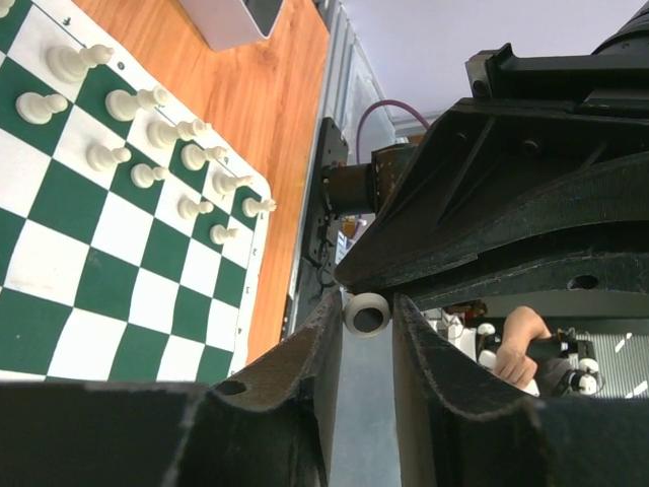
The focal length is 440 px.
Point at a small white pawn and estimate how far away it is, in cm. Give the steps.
Position in the image: (39, 107)
Edge pixels: (16, 108), (66, 108)
Size in the image = 66 − 16 = 50 px
Real size ≈ 2.4 cm
Distance from the camera = focal length × real size ÷ size in the image = 440 × 2.4 ÷ 50 = 21.1 cm
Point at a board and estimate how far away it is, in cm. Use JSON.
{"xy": [92, 291], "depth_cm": 25.4}
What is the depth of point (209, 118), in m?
0.364
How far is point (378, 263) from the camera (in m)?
0.146
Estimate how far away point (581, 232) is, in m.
0.144
